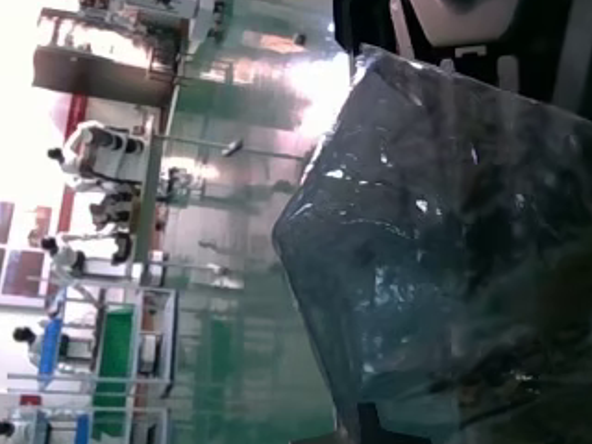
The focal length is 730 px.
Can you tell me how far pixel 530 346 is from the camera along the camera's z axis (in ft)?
0.555

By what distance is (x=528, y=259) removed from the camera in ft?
0.550

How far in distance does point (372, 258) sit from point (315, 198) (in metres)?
0.021

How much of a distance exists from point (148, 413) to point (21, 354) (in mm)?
2225

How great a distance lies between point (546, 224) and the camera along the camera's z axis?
0.166 m

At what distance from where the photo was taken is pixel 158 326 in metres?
6.340

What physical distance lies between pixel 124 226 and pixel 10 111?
2.986 m

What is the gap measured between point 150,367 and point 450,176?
634.3cm

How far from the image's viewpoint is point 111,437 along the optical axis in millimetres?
5896

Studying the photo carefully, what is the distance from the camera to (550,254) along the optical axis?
16.7cm

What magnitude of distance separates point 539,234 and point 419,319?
0.034 metres

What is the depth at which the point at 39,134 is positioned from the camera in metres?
8.216

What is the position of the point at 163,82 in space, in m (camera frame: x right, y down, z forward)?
(-1.431, -1.523, 7.870)

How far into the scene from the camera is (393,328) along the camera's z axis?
0.174 m

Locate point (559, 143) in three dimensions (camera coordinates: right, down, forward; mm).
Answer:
(60, -18, 163)

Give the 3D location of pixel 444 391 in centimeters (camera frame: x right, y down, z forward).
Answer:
(3.5, 3.9, 17.2)

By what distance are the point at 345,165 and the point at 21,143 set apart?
8.580 m

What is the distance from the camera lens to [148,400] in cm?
608.9
